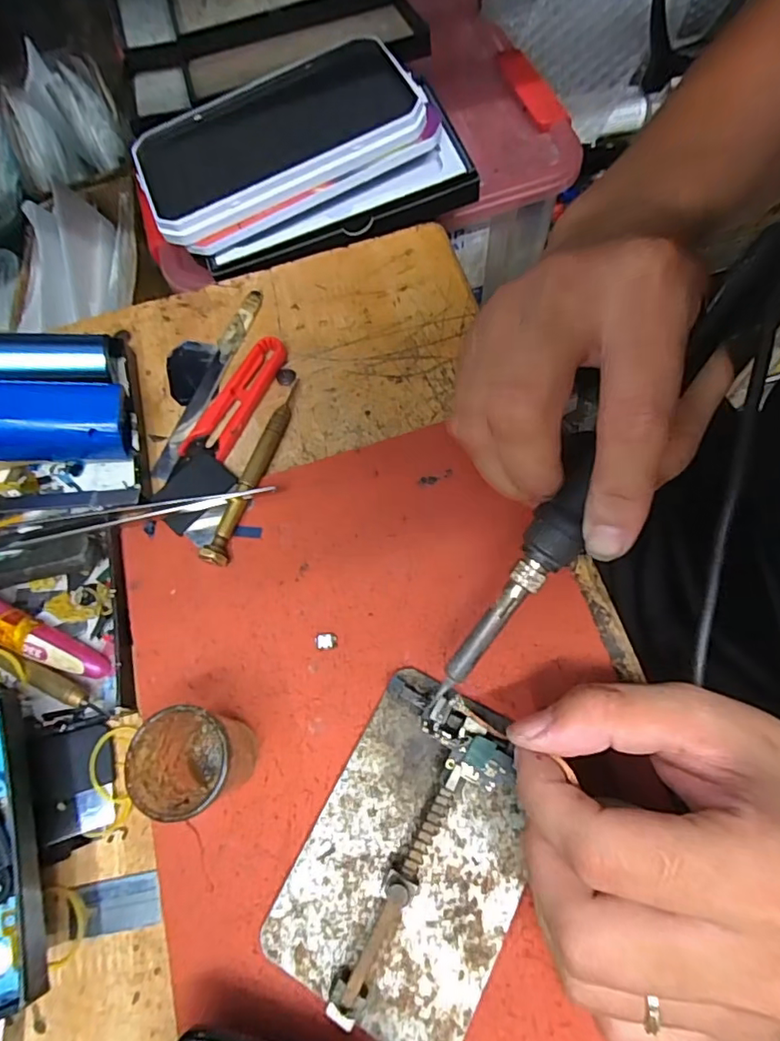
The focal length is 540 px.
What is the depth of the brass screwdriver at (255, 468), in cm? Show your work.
Opposite edges: (296, 377), (210, 563)
Physical span parallel to the image plane ≈ 10.4 cm
Apparent span = sqrt((296 - 210)^2 + (563 - 377)^2) = 205 px
Distance from the camera = focal length * physical span / apparent span = 540 * 10.4 / 205 = 27.4 cm
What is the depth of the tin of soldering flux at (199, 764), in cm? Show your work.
Opposite edges: (124, 762), (256, 762)
Physical span parallel to the image plane ≈ 5.1 cm
Apparent span = 256 - 124 = 132 px
Distance from the camera = focal length * physical span / apparent span = 540 * 5.1 / 132 = 20.9 cm
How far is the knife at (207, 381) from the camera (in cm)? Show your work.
Opposite edges: (253, 290), (153, 480)
Physical span parallel to the image plane ≈ 12.1 cm
Apparent span = sqrt((253 - 153)^2 + (480 - 290)^2) = 215 px
Distance from the camera = focal length * physical span / apparent span = 540 * 12.1 / 215 = 30.4 cm
